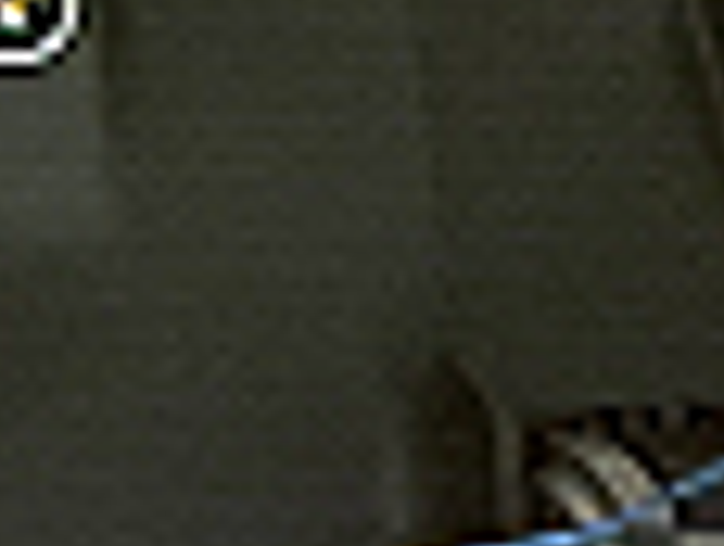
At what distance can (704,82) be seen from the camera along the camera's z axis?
586 millimetres

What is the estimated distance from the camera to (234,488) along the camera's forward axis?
1.395 feet

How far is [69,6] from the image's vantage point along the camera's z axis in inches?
17.62

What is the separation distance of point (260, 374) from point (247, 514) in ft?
0.17

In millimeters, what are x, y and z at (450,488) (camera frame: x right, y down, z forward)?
(33, 80, 435)

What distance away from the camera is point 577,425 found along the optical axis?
497 mm

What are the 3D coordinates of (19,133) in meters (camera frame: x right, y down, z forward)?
(-0.131, -0.054, 0.436)

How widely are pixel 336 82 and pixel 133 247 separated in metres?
0.11

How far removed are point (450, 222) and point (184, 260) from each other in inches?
5.05

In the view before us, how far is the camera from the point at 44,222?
1.423 feet

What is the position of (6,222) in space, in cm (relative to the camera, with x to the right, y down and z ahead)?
(-13.4, -1.9, 43.0)

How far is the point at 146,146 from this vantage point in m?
0.45

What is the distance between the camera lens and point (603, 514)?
386 mm

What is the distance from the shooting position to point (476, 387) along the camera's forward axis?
44.6 cm

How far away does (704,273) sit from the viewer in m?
0.55

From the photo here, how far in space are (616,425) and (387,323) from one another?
0.397ft

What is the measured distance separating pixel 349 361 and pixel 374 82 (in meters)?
0.12
